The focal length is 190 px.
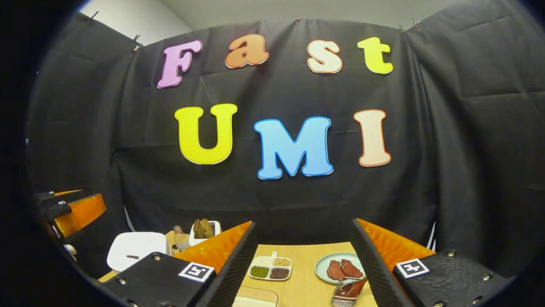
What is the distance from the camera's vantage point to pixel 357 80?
818mm

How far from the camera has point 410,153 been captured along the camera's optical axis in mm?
770

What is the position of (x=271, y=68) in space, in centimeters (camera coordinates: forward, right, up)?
(84.5, -1.9, 47.2)

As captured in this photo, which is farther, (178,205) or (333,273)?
(178,205)

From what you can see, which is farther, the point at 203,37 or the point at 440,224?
the point at 203,37

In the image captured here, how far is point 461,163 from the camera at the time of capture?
1.680 feet

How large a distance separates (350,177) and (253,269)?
617 mm

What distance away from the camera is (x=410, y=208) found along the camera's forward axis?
2.355 feet

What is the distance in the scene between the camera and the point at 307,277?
20.02 inches

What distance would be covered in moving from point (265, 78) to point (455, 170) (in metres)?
1.041

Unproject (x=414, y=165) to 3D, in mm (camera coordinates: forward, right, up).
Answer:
(759, 717, -80)

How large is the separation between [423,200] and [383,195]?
233 mm

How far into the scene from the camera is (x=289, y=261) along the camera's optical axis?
24.02 inches

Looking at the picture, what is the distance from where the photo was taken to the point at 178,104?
0.868 m

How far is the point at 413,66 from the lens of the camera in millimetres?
774

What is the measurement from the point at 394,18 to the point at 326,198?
1629 millimetres

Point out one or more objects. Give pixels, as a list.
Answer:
- small wire chopstick holder (343, 300)
